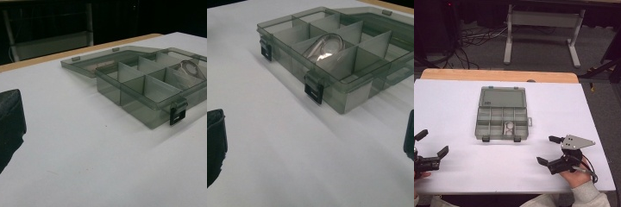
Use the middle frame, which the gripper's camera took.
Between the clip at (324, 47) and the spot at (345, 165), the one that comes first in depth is the spot at (345, 165).
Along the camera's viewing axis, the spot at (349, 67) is 23.7 centimetres out.
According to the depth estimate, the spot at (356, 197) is 14.0 centimetres from the camera.
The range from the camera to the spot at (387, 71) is 19.1 centimetres.
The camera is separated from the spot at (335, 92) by 18.5 centimetres.
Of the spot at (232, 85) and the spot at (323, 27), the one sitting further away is the spot at (323, 27).
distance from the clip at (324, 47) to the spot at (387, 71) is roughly 7.9 centimetres
